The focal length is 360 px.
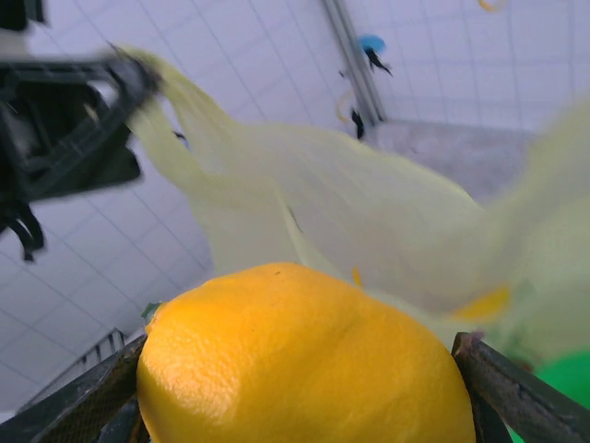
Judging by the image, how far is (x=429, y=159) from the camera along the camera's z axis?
2.102 ft

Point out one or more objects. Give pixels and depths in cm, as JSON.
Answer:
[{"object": "lemon", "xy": [303, 360], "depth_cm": 6.6}]

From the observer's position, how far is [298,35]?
720mm

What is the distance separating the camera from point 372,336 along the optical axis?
0.072 meters

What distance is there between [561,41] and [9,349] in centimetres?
97.0

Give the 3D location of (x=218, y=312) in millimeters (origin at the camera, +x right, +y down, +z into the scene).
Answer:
(-16, 18, 73)

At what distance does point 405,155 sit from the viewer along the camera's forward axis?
68.3 cm

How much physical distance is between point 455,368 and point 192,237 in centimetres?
69.4

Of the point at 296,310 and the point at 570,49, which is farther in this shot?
the point at 570,49

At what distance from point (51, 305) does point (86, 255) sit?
0.343ft

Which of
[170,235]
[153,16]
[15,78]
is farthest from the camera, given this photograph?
[170,235]

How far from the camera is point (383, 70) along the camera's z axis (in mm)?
765

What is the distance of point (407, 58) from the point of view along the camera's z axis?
693mm

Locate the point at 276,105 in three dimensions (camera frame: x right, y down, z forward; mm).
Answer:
(-46, -239, 742)

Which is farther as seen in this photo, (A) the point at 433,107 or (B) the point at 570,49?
(A) the point at 433,107

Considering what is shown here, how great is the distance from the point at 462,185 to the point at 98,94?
0.507 m

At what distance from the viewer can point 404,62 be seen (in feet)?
2.310

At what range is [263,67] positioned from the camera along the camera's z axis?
70.3 centimetres
